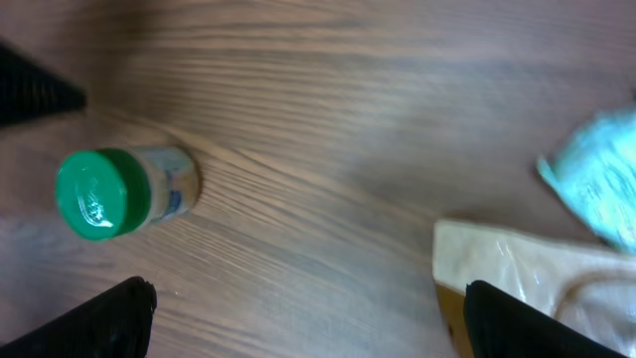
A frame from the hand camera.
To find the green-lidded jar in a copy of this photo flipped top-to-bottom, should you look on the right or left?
left
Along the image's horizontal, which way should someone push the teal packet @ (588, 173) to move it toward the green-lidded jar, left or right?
left
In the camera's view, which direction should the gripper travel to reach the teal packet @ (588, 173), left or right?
right
